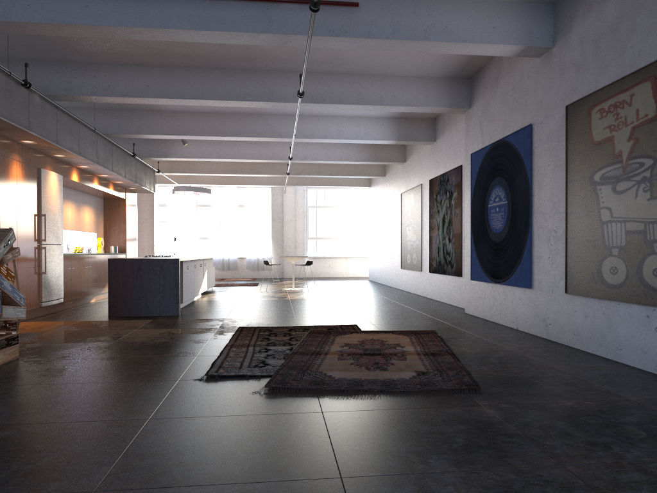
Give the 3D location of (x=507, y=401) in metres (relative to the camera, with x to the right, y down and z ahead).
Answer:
(1.10, 1.01, 4.01)

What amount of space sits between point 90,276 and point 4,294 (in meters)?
6.62

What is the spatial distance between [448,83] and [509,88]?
5.65 feet

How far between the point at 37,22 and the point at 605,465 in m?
6.54

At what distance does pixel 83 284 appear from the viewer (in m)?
11.4

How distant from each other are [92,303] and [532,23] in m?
9.86

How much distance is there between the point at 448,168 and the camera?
11.6m

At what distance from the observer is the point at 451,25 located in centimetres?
654

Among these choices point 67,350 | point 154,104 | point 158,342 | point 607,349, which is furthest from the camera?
point 154,104

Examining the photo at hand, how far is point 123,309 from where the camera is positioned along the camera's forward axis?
370 inches

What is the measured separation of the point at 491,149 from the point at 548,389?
16.6ft

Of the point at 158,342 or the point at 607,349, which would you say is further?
the point at 158,342

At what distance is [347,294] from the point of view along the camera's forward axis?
14002 millimetres

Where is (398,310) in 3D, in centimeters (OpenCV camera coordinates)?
(82, 93, 1029)

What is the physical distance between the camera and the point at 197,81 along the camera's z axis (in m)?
8.97

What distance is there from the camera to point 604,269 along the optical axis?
5656 millimetres

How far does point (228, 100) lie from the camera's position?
356 inches

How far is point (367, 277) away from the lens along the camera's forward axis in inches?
923

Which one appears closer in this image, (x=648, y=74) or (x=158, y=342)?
(x=648, y=74)

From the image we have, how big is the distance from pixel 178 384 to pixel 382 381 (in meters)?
1.63

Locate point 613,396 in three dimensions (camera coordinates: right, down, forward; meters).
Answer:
(1.91, 1.00, 4.15)

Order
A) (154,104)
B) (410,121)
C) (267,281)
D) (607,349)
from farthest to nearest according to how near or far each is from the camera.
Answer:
(267,281)
(410,121)
(154,104)
(607,349)

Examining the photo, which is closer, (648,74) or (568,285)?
(648,74)
